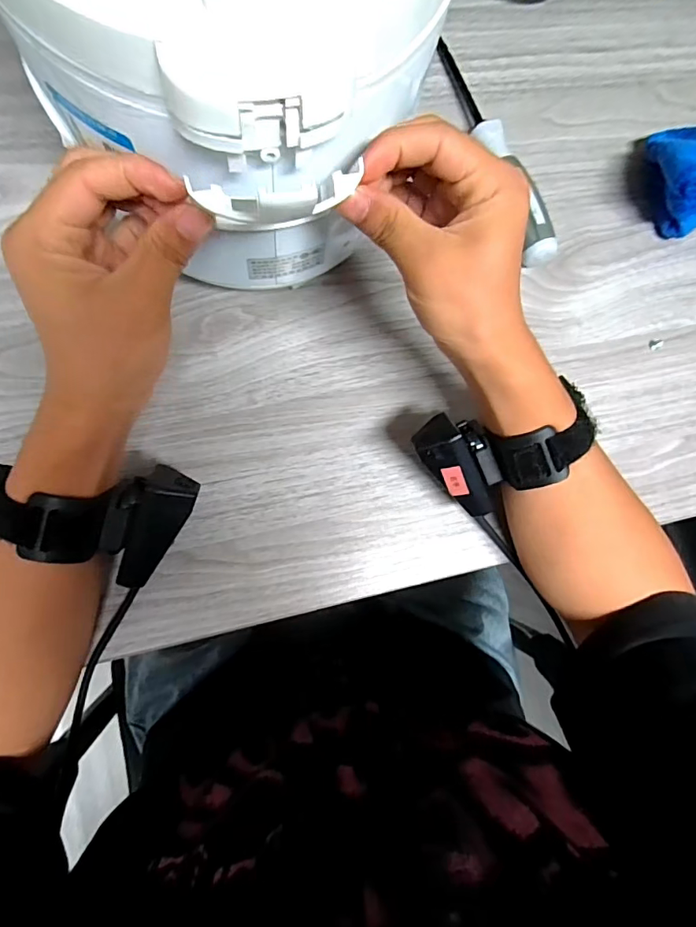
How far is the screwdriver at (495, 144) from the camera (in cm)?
38.4
